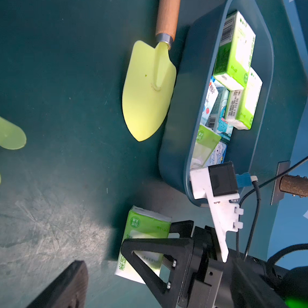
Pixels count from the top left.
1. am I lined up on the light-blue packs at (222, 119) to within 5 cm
No
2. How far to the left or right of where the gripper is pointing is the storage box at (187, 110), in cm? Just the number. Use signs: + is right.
3.3
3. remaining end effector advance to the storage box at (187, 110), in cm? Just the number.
15.3
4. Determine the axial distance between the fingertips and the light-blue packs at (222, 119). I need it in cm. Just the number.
22.2
